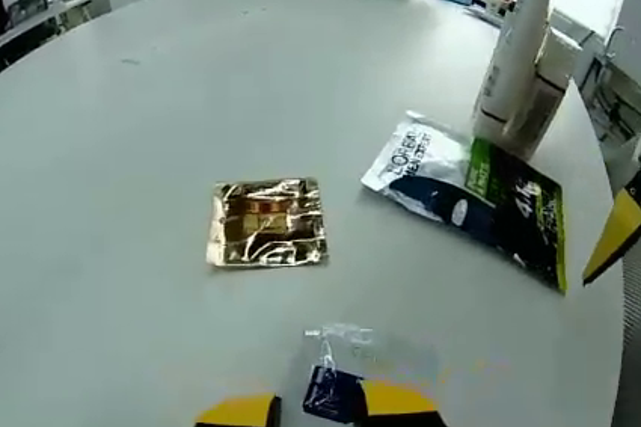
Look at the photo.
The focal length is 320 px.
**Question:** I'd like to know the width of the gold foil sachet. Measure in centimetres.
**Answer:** Roughly 6.4 cm

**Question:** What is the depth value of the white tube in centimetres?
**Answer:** Roughly 15.8 cm

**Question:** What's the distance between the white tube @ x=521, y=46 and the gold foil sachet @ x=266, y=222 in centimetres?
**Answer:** Roughly 22.1 cm

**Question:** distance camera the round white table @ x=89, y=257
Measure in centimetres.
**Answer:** Roughly 15.6 cm

